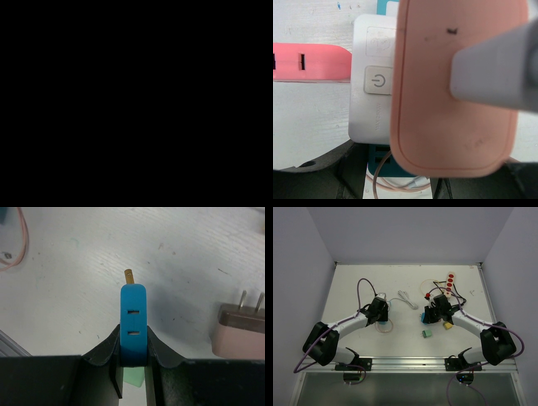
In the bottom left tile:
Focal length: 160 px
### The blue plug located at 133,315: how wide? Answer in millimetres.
About 16 millimetres, judging by the image.

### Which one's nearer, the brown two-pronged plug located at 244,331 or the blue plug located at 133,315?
The blue plug is closer to the camera.

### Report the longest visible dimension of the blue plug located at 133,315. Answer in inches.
I'd guess 2.0 inches.

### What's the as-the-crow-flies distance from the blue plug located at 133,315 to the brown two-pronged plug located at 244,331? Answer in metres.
Roughly 0.096 metres.

